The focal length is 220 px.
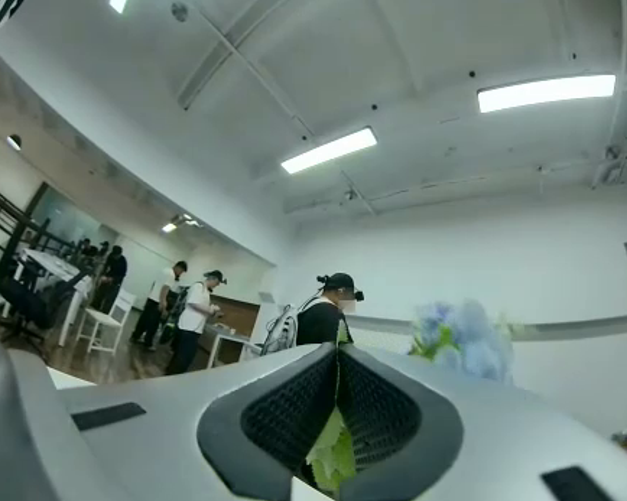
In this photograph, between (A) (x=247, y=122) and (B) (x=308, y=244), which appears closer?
(A) (x=247, y=122)

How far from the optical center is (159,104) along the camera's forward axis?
235.5 cm

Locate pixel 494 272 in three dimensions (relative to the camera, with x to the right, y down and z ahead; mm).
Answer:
(1913, 265, 1868)

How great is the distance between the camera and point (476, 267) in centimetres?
202.7

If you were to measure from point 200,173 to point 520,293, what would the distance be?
4.209 meters

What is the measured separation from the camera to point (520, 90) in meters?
0.892

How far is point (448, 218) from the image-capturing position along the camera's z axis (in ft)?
8.062

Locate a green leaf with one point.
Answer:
(333, 448)

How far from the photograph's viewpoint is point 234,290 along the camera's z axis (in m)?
4.536

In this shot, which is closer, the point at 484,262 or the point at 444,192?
the point at 484,262

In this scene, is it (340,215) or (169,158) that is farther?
(340,215)

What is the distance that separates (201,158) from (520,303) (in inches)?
170.80

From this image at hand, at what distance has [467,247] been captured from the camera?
2.169 m

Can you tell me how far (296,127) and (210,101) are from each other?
49.62 inches

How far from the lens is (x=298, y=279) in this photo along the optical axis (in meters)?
3.696

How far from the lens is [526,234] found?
1.733 m

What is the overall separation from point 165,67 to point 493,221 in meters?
4.684

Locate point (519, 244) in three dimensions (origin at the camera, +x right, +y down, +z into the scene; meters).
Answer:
(2.205, -0.024, 1.762)
